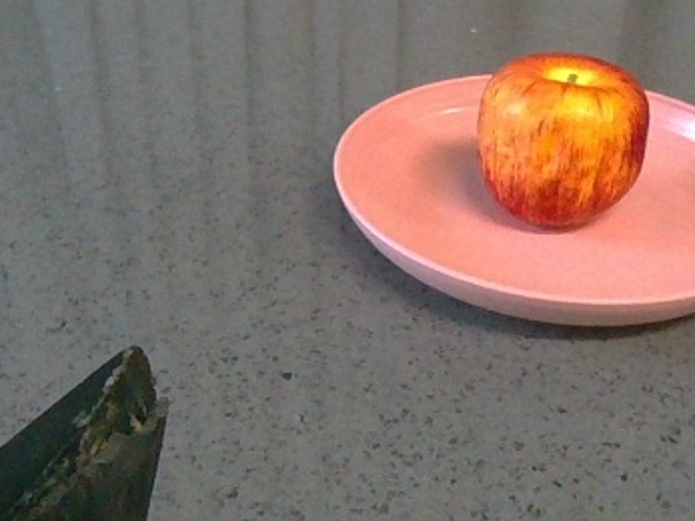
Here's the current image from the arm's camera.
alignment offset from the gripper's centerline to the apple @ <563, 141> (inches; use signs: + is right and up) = (+2.0, -2.6)
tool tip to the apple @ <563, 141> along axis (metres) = 0.193
